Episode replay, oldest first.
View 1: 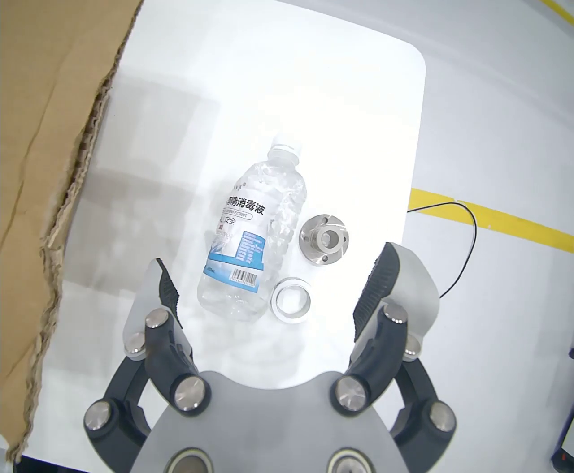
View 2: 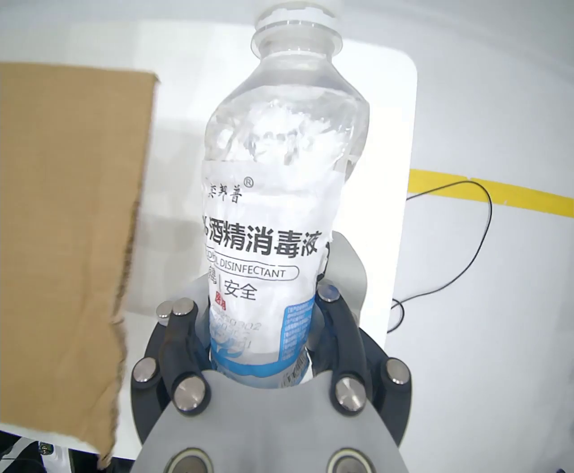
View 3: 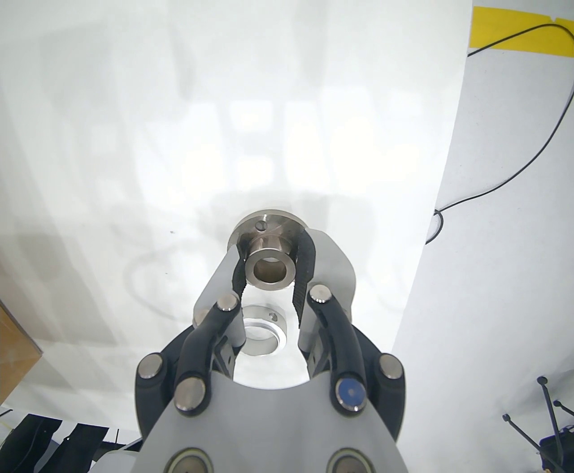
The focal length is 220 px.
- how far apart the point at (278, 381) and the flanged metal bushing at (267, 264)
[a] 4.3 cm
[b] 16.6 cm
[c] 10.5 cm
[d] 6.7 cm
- b
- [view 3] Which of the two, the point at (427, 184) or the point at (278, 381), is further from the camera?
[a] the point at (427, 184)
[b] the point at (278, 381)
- b
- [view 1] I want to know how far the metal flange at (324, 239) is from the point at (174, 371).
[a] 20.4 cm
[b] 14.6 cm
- a
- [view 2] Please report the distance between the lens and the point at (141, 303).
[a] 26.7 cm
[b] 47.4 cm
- a
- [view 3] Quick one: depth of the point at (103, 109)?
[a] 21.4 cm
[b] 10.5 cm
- b
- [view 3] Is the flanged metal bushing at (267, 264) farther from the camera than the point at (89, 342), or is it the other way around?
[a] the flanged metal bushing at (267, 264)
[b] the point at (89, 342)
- b
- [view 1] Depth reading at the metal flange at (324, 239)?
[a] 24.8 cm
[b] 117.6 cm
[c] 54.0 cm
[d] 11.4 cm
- a
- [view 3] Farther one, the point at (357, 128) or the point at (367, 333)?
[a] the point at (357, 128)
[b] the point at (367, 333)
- b
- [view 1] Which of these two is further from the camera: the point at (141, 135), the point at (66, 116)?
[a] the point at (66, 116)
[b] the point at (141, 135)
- b
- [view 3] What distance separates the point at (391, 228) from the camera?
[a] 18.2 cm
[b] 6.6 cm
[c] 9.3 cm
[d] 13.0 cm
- d
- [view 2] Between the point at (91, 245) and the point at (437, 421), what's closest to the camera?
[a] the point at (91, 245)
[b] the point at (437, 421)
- a
